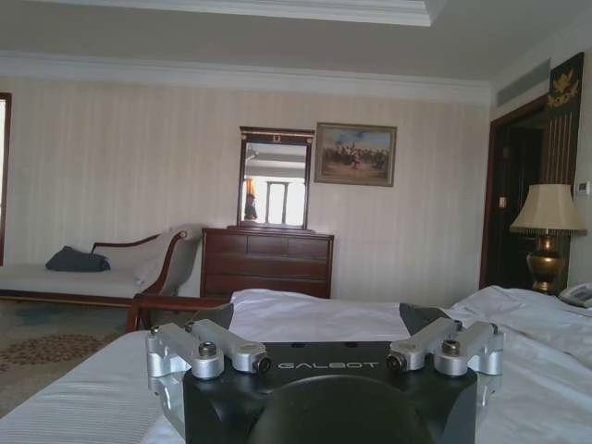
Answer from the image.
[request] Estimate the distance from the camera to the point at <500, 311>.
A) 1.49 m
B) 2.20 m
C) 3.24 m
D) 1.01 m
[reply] A
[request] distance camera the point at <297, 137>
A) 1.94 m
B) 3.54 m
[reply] B
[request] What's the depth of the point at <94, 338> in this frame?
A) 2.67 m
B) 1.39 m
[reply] A
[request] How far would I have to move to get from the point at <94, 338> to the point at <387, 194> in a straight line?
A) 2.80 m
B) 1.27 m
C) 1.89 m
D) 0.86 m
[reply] A
